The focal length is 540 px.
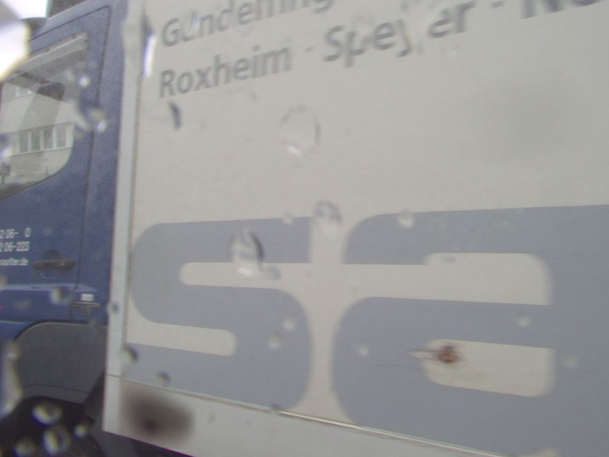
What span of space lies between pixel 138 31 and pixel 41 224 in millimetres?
997

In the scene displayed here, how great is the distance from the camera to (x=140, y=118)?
170 cm

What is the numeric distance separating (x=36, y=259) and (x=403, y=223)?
160 cm

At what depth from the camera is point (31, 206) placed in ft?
7.21

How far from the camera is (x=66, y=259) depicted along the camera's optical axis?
1996 millimetres

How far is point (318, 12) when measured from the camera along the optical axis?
1308mm

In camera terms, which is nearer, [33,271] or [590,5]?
[590,5]

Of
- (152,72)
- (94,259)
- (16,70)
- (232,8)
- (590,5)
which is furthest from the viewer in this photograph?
(16,70)

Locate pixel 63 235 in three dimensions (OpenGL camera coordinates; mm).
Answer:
(-941, -25, -2063)

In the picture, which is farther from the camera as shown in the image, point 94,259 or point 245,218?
point 94,259

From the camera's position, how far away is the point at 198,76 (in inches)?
60.4

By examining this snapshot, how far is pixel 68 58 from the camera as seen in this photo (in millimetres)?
2466

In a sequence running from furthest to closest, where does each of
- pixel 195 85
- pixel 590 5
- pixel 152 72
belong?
pixel 152 72
pixel 195 85
pixel 590 5

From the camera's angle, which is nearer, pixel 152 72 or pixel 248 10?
pixel 248 10

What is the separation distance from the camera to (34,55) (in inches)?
94.6

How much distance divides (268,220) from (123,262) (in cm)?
59

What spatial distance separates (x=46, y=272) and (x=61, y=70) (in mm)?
1071

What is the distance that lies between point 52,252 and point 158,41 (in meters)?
1.05

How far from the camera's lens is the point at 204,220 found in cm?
140

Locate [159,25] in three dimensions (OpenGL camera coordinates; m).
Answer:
(-0.40, 0.53, -1.45)

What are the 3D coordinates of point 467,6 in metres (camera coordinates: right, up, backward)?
(0.35, 0.46, -1.17)

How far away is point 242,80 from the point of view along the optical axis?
1.37 meters

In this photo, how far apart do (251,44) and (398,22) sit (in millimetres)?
371
